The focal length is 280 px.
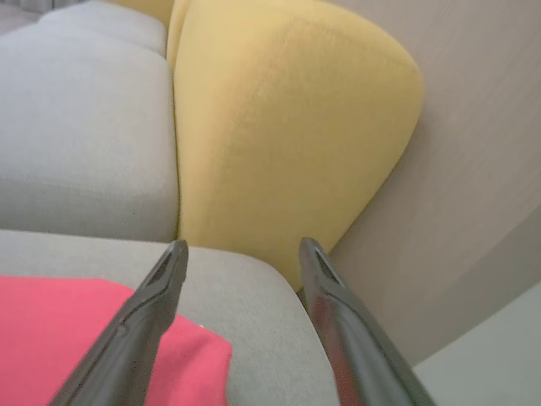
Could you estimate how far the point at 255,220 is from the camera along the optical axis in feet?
1.489

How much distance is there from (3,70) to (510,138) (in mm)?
931

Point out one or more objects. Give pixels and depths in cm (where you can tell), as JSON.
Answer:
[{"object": "beige wall", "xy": [498, 140], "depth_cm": 37.5}, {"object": "red cloth", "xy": [18, 332]}]

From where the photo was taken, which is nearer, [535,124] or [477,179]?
[535,124]

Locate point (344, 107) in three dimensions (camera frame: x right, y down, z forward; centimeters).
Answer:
(9.3, -12.2, 38.0)

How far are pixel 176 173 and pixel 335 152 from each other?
0.324 m

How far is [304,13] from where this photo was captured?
362 mm

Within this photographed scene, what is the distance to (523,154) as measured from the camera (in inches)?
13.76

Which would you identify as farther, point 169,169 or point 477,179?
point 169,169

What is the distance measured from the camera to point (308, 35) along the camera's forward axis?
1.153 feet

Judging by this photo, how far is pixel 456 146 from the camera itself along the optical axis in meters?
0.424

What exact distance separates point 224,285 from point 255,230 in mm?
136

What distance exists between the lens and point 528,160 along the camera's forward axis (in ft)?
1.127

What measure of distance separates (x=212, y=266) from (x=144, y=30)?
1830mm

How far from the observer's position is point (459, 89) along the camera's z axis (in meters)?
0.425

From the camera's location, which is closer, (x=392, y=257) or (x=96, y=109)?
(x=392, y=257)

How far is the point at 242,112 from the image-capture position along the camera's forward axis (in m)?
0.390

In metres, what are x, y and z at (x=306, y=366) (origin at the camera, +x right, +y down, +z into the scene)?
(0.041, 0.183, 0.302)
